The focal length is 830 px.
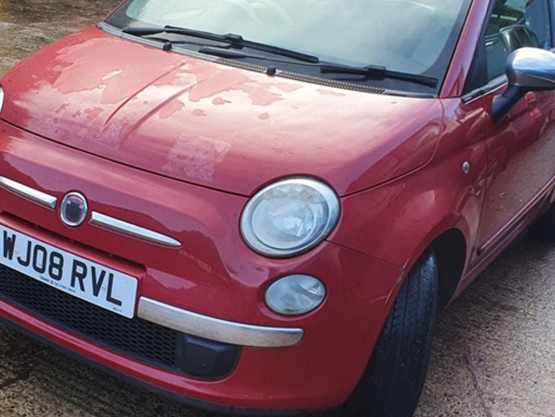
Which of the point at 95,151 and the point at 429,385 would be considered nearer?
the point at 95,151

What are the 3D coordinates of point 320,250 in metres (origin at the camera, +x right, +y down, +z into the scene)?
(0.11, 0.11, 2.26)

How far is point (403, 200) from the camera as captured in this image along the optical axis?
246 cm

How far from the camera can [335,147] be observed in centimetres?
239

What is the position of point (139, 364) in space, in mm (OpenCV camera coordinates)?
(-392, 442, 2362)

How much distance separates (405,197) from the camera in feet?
8.11

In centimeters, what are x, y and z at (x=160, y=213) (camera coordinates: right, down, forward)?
(-32, 1, 226)

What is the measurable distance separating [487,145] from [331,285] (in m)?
1.03

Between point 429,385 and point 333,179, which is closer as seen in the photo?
point 333,179

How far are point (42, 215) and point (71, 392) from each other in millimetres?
678

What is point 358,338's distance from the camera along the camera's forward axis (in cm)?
241

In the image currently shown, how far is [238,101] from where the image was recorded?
2559mm

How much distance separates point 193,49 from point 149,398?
4.01 ft

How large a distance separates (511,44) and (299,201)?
1612mm

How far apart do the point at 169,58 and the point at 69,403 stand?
1206 millimetres

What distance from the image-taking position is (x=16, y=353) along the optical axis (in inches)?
114

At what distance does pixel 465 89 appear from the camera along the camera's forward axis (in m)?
2.90

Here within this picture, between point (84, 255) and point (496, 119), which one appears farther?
point (496, 119)

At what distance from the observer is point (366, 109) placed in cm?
260

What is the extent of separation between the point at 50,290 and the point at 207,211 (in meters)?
0.60

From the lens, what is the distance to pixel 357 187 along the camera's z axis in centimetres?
234
